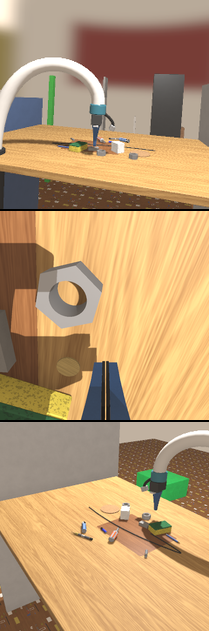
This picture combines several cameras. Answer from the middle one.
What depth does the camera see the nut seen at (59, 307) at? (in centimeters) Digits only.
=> 12.1
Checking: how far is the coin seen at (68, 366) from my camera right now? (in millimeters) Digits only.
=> 157
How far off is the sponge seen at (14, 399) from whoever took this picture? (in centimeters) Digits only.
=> 14.8
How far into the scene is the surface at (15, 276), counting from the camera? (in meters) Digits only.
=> 0.125
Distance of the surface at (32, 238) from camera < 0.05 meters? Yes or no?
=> No.
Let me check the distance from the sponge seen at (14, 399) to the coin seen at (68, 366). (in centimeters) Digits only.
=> 5.1
